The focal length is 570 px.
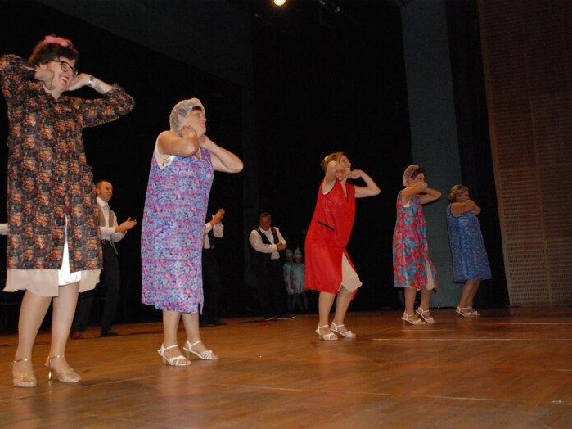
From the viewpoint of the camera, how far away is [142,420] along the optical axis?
5.31ft

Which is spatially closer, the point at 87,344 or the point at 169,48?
the point at 87,344

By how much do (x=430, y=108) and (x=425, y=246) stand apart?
16.3 feet

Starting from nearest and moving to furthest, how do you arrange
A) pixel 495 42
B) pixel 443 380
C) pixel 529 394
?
1. pixel 529 394
2. pixel 443 380
3. pixel 495 42

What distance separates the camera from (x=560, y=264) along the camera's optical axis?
8358 mm

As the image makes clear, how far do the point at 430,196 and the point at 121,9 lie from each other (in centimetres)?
600

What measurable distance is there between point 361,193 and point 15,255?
2.80 metres

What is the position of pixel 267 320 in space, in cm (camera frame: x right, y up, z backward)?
(-26, -148, -796)

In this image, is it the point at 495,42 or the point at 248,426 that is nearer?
the point at 248,426

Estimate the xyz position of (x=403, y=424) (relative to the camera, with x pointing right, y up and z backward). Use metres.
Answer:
(0.30, -0.53, -1.45)

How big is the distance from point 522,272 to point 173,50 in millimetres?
6839

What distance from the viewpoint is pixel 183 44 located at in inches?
402

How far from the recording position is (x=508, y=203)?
8761 mm

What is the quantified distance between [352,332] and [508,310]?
11.7 feet

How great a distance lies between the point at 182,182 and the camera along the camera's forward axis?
9.66 ft

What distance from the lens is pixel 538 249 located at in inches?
336

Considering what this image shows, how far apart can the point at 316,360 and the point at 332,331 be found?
1.37 metres

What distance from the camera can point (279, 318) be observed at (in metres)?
8.27

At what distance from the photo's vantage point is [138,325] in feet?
26.4

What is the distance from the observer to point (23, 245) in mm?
2289

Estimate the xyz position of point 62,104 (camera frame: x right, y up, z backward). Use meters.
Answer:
(-0.99, 0.49, -2.51)

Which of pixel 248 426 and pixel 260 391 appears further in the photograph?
pixel 260 391

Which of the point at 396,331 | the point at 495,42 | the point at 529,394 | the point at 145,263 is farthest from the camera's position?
the point at 495,42
